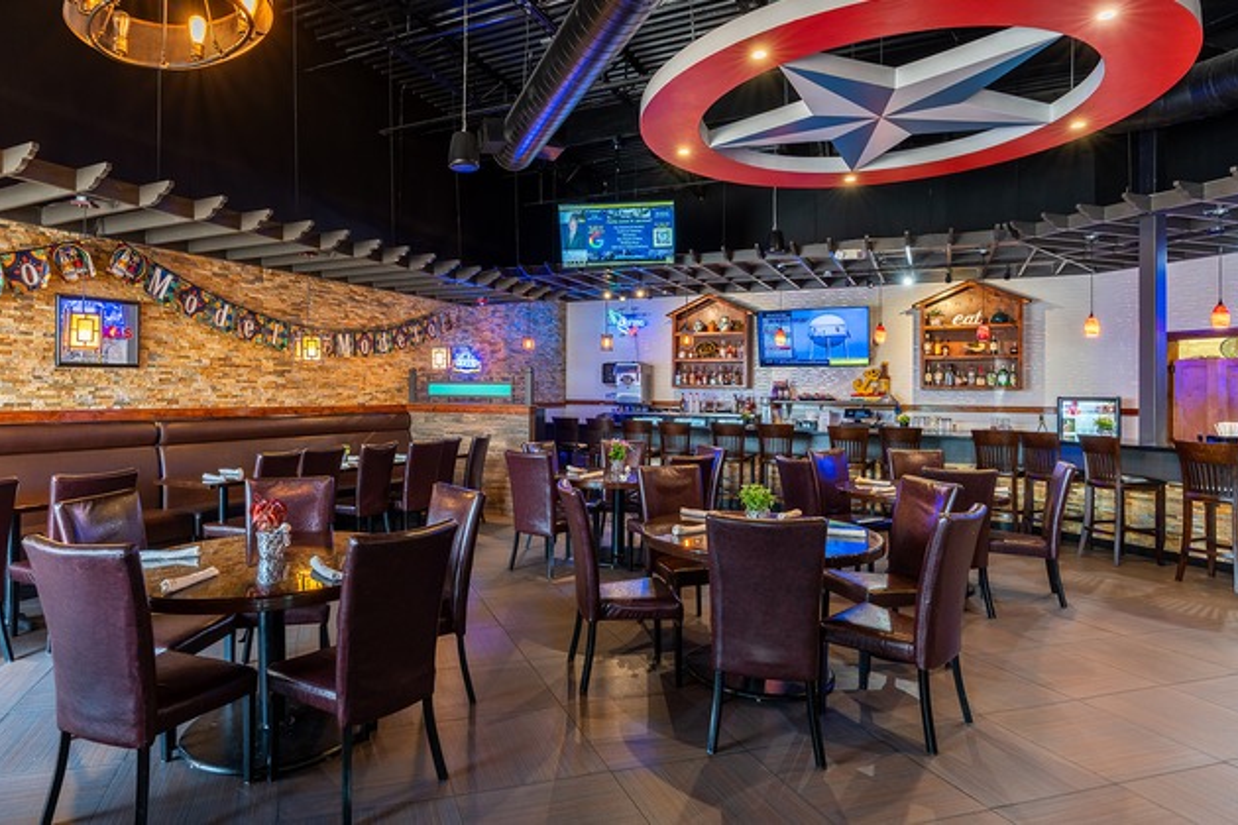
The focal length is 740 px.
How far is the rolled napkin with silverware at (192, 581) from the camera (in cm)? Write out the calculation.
Edge pixels: (159, 588), (219, 572)
True size ≈ 23.3 cm
Apparent size = √((219 - 159)² + (588 - 572)²) = 62 px
Distance = focal length × true size / apparent size = 740 × 23.3 / 62 = 278.1 cm
